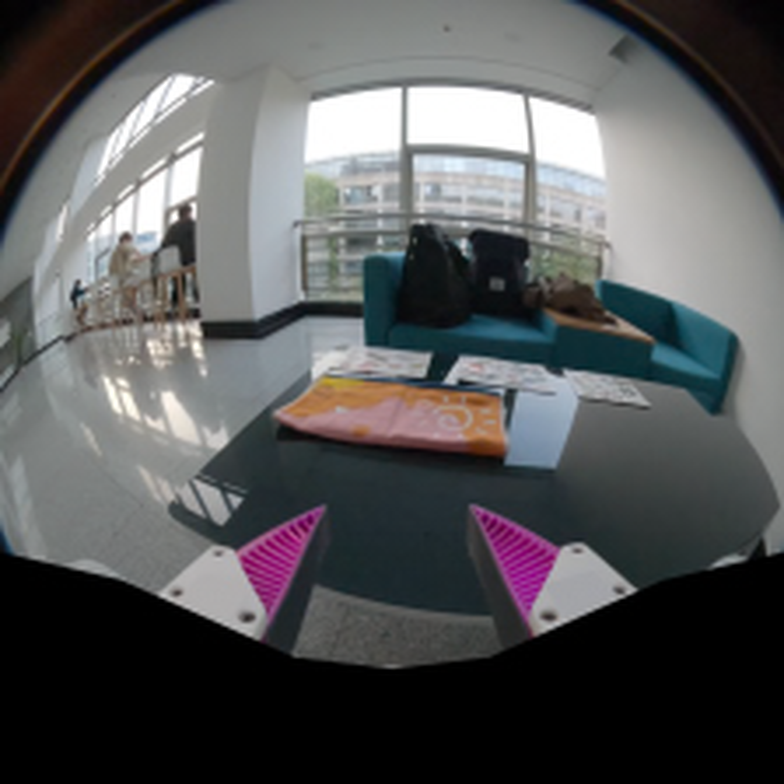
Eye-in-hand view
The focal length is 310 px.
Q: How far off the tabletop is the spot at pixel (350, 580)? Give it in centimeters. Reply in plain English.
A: Relative to the tabletop, the height of the spot at pixel (350, 580) is 0.0 centimetres.
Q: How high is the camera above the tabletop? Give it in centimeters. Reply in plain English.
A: The camera is 26.0 centimetres above the tabletop.
